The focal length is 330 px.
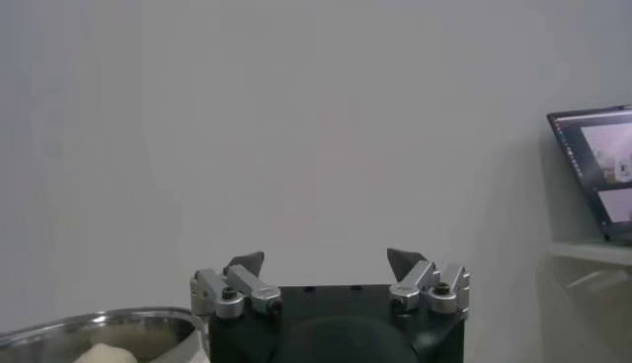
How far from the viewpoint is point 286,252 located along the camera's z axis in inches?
24.39

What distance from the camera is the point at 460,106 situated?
2.139 feet

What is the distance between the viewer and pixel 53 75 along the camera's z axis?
2.104ft

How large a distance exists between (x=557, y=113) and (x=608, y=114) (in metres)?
0.10

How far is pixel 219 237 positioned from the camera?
621 millimetres

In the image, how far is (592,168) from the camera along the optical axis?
1.940 feet

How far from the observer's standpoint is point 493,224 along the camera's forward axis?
24.97 inches

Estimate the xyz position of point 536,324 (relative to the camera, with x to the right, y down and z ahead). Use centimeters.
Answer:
(42.2, 26.4, 62.0)

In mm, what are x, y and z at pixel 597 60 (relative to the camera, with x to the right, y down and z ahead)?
(585, -265, 673)

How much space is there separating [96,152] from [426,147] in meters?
0.65

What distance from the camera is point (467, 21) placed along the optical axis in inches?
26.26

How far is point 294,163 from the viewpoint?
2.074 ft

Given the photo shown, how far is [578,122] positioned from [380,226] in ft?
1.43

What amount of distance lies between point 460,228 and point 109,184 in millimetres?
689

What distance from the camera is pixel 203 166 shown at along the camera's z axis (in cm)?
63.0

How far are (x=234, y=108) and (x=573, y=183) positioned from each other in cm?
69.5

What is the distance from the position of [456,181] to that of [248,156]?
1.349 ft

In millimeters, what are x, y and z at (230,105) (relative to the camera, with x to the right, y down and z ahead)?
(-172, -162, 640)
